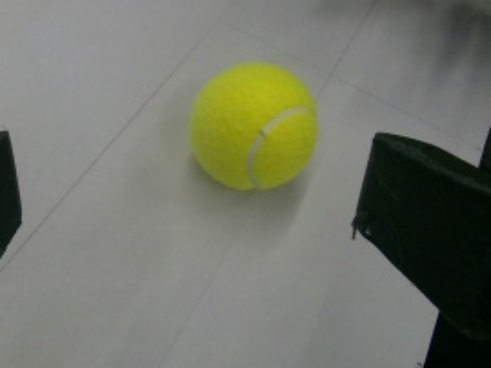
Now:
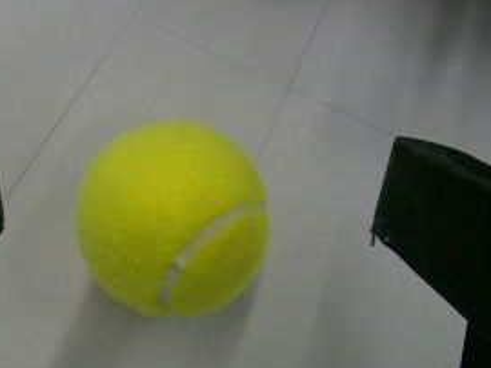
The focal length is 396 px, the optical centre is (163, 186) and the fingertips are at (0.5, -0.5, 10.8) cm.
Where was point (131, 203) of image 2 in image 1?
[237, 94]
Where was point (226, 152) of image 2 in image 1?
[294, 76]
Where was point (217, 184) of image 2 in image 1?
[289, 90]
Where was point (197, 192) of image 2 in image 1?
[277, 90]
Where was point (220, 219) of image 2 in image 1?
[291, 109]
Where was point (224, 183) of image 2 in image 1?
[293, 90]
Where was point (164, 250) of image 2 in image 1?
[256, 122]
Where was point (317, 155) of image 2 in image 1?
[350, 121]
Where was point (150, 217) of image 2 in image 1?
[248, 100]
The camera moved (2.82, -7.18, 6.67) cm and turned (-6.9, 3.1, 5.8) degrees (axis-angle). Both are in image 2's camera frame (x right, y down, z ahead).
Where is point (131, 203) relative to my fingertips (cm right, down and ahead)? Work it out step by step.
Match in image 1: (237, 94)
Lens distortion: small
Corrected for the turn = (237, 94) rotated by (6.9, -3.1, -5.8) degrees = (205, 37)
Shift in y = 37 − 203 = -166 px
Pixels from centre = 37 − 186 = -149 px
Depth = (focal length × move down − pixels from centre × move ahead) ÷ shift = (396 × (-7.18) − (-149) × 6.67) ÷ (-166) = (-2843.28 − (-993.83)) ÷ (-166) = -1849.45 ÷ (-166) = 11.1 cm
Right of the camera = (x − centre x) × depth ÷ focal length = (131 − 163) × 11.1 ÷ 396 = -0.9 cm
Down from the camera = (y − centre y) × depth ÷ focal length = (203 − 186) × 11.1 ÷ 396 = 0.5 cm
Offset = (right, down, depth) − fingertips = (-0.9, 0.5, 11.1) − (0.5, -0.5, 10.8) = (-1.4, 1.0, 0.3) cm
Is that point where the fingertips would close? yes
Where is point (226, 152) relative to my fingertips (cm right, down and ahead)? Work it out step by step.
Match in image 1: (294, 76)
Lens distortion: small
Corrected for the turn = (294, 76) rotated by (6.9, -3.1, -5.8) degrees = (261, 13)
Shift in y = 13 − 152 = -139 px
Pixels from centre = 13 − 186 = -173 px
Depth = (focal length × move down − pixels from centre × move ahead) ÷ shift = (396 × (-7.18) − (-173) × 6.67) ÷ (-139) = (-2843.28 − (-1153.91)) ÷ (-139) = -1689.37 ÷ (-139) = 12.2 cm
Right of the camera = (x − centre x) × depth ÷ focal length = (226 − 163) × 12.2 ÷ 396 = 1.9 cm
Down from the camera = (y − centre y) × depth ÷ focal length = (152 − 186) × 12.2 ÷ 396 = -1.0 cm
Offset = (right, down, depth) − fingertips = (1.9, -1.0, 12.2) − (0.5, -0.5, 10.8) = (1.4, -0.5, 1.4) cm
Is that point where the fingertips would close? no
